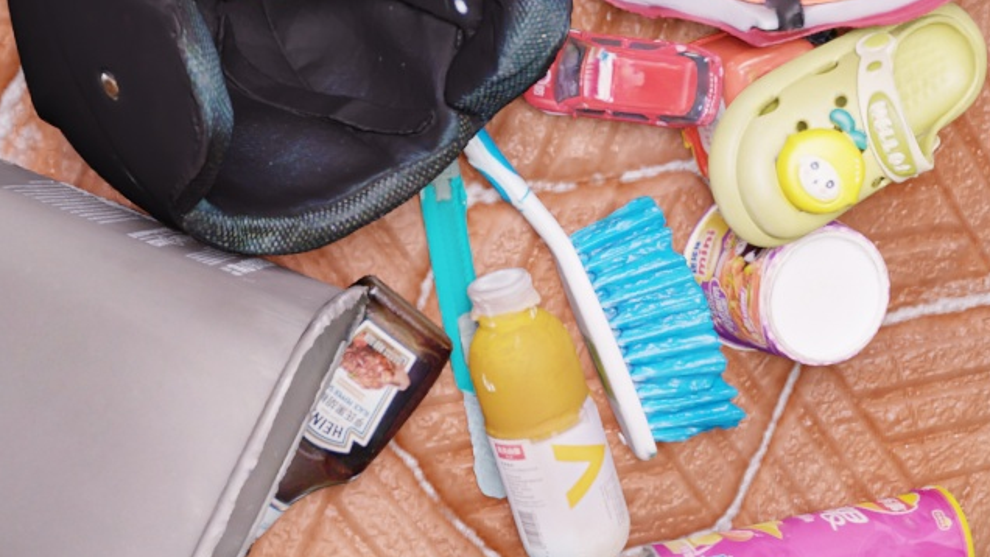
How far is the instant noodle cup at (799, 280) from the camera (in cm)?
87.7
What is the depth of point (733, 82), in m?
0.82
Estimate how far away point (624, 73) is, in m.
0.80
